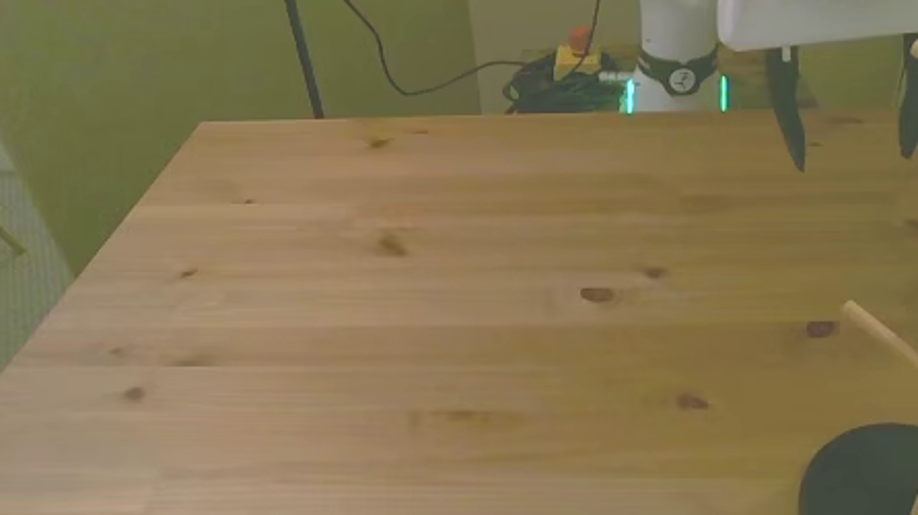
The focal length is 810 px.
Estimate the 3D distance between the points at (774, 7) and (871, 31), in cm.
7.6
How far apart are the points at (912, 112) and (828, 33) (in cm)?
9.5
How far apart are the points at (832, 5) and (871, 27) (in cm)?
3.5
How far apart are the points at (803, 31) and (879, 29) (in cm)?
5.7
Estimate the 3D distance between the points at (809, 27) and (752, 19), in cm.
4.4
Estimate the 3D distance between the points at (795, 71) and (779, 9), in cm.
5.0
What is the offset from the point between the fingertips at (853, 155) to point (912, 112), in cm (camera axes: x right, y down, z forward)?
3.9, -3.3, -1.8
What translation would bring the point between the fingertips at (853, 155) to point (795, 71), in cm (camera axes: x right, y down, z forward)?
-5.4, -6.3, -2.9
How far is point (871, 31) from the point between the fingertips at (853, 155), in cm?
10.0
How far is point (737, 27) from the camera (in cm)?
59.5
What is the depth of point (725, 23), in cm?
59.5
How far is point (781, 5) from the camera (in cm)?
59.4
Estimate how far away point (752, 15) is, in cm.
59.4
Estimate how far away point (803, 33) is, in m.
0.599
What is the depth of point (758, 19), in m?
0.595
